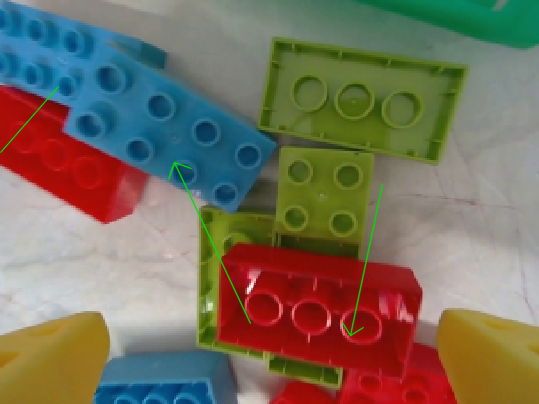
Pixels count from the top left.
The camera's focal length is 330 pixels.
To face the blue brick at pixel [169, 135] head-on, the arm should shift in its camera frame up.
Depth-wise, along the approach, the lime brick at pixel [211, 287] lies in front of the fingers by 4.7 centimetres.
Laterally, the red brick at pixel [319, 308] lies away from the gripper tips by 1.6 centimetres to the right.
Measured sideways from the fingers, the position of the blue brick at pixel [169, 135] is 3.4 centimetres to the left.
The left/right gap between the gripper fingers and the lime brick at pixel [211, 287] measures 2.6 centimetres to the left.
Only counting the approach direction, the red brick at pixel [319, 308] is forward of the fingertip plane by 1.5 centimetres.
